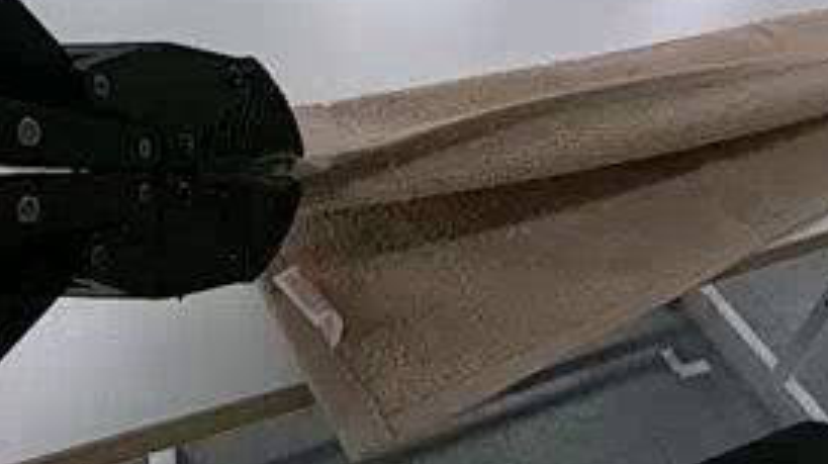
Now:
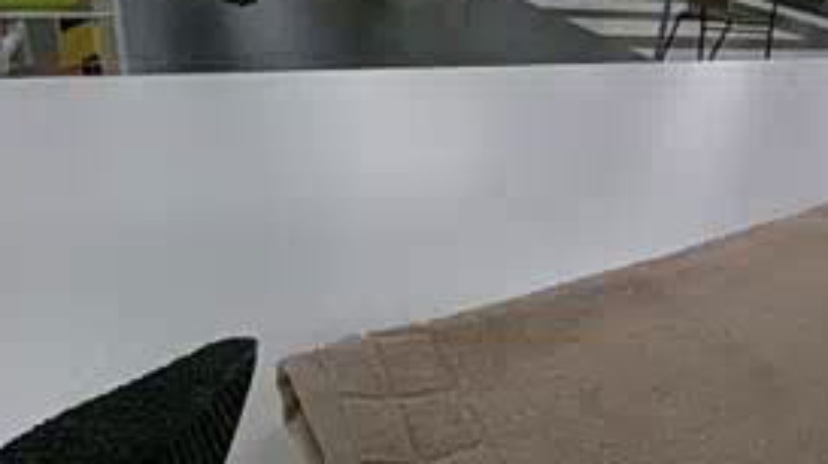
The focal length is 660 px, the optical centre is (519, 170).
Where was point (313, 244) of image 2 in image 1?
[264, 20]
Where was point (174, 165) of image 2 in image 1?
out of view
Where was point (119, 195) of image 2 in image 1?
out of view
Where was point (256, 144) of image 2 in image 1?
out of view
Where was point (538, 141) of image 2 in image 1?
out of view
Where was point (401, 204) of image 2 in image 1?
out of view
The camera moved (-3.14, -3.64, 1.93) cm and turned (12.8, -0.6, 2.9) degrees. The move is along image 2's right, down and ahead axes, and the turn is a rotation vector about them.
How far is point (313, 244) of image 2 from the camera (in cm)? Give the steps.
In image 1: (264, 20)
Lens distortion: small
Corrected for the turn = (264, 20) rotated by (-12.8, 0.6, -2.9) degrees = (274, 183)
Parallax in y = 183 - 244 = -61 px
Pixels from centre = 183 - 170 = 13 px
Depth = (focal length × move down - pixels from centre × move ahead) / parallax = (660 × (-3.64) - 13 × 1.93) / (-61) = (-2402.4 - 25.09) / (-61) = -2427.49 / (-61) = 39.8 cm
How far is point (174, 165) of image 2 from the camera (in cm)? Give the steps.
In image 1: out of view, so can't triangulate
Depth by eye ≈ 46.2 cm
